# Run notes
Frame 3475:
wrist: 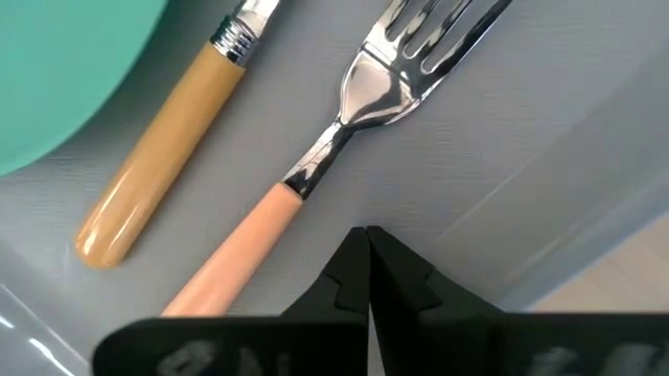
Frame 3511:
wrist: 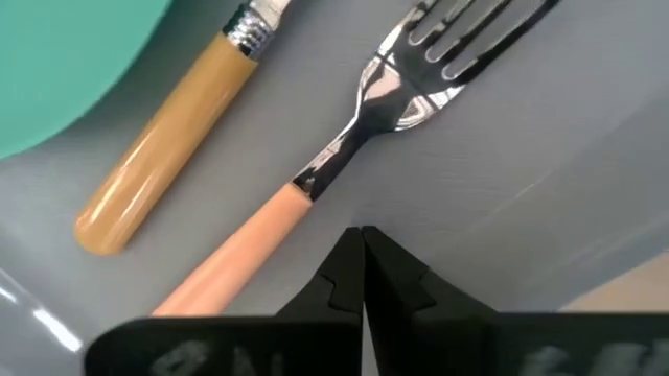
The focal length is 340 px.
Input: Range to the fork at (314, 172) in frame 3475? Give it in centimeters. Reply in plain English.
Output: Around 10.2 cm.
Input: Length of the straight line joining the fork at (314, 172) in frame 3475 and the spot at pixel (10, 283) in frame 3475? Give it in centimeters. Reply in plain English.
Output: About 13.2 cm, straight-line.
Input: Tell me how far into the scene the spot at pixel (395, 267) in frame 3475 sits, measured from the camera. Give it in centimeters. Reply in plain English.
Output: Maybe 7.5 cm.
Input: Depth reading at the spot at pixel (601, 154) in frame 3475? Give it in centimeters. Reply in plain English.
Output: 9.2 cm or so.
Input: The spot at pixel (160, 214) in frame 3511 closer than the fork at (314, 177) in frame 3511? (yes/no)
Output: no
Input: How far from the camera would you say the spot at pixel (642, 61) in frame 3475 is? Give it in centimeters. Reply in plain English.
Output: 8.6 cm from the camera.
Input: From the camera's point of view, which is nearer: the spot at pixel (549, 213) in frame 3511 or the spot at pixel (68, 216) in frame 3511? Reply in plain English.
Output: The spot at pixel (549, 213) in frame 3511 is the nearer one.
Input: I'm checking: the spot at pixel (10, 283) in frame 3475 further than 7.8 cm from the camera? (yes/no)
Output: yes
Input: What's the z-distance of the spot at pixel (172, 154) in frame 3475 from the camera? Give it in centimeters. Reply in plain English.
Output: 10.3 cm from the camera.
